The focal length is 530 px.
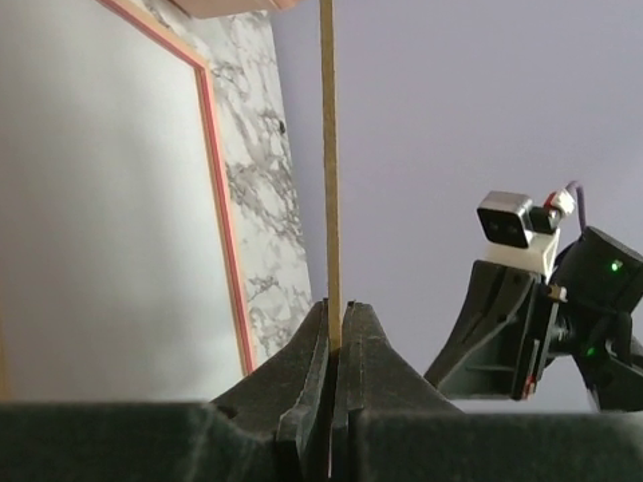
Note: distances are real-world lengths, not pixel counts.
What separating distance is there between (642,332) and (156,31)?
0.791m

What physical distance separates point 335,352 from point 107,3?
0.472 meters

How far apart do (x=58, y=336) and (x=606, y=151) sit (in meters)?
0.803

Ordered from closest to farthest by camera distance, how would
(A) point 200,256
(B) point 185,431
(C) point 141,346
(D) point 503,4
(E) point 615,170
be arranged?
1. (B) point 185,431
2. (C) point 141,346
3. (A) point 200,256
4. (E) point 615,170
5. (D) point 503,4

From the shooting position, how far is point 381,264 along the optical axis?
2.942 feet

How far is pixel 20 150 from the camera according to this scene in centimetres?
35.0

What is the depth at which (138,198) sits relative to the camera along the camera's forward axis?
0.466 m

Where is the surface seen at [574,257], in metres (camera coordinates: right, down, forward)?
(0.222, 0.015, 0.442)

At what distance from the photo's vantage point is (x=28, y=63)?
37.1cm

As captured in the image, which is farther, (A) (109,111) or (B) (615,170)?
(B) (615,170)

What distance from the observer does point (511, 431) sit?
0.104 feet

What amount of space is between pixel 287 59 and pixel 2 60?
678 millimetres

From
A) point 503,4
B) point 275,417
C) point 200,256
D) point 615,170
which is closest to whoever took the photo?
point 275,417

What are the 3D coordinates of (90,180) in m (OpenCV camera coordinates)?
(-0.173, -0.046, 0.410)

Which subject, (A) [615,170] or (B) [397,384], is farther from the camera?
(A) [615,170]

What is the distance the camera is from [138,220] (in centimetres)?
46.0

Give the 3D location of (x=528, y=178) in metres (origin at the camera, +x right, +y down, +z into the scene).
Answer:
(0.342, -0.103, 0.841)

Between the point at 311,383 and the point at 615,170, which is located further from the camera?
the point at 615,170

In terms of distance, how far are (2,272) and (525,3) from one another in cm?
86.6

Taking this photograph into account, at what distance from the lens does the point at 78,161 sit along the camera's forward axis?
40.0 cm

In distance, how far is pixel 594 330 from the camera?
0.438 m

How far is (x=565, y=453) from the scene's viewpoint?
3.1 centimetres

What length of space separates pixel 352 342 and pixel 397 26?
918 millimetres
